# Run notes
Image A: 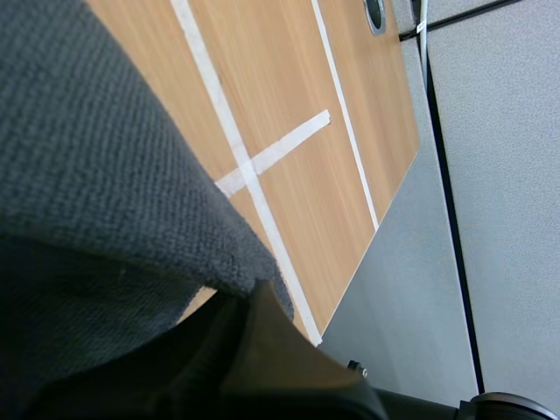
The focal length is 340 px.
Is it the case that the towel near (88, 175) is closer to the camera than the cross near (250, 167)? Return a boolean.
true
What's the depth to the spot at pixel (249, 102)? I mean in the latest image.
211 mm
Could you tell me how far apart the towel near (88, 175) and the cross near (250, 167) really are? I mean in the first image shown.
128 mm
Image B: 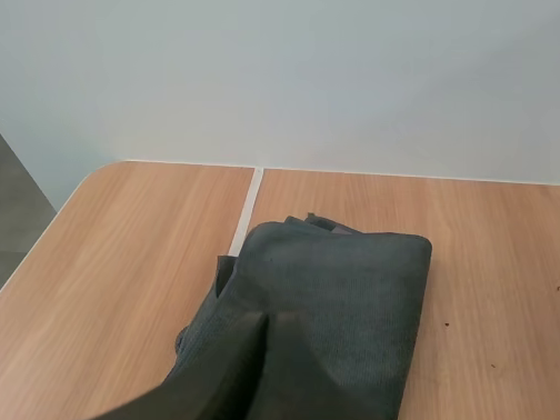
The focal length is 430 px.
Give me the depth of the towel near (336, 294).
364 mm
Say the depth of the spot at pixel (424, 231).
443 mm
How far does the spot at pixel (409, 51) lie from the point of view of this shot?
399 mm
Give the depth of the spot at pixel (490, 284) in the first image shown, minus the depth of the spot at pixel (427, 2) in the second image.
283 mm
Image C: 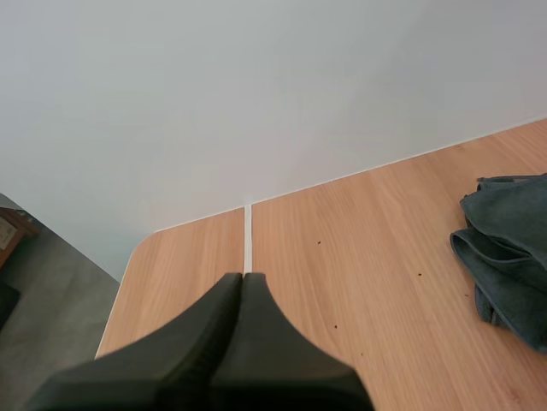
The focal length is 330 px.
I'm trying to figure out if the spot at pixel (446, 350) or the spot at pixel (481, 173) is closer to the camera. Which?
the spot at pixel (446, 350)
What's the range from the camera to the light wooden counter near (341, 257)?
419 mm
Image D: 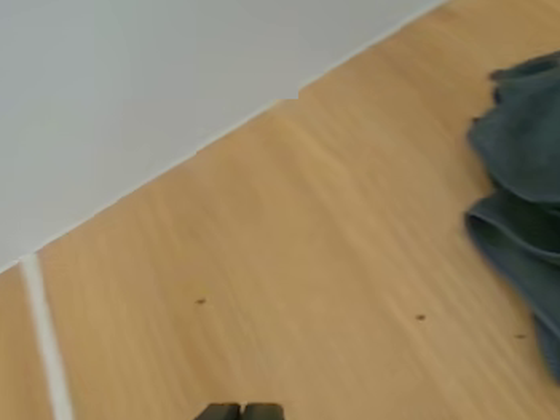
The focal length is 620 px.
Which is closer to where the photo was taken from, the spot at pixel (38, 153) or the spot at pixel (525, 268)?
the spot at pixel (525, 268)
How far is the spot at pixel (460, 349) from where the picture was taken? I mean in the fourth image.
295 mm
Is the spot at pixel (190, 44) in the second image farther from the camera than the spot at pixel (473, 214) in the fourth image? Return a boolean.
true
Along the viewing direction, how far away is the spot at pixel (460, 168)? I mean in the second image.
483 mm
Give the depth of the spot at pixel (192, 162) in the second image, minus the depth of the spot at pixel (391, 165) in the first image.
119 mm
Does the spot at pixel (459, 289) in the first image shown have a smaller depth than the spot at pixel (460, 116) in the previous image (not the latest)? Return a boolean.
false
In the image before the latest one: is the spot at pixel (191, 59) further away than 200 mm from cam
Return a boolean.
true
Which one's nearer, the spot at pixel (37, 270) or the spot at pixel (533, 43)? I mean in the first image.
the spot at pixel (37, 270)
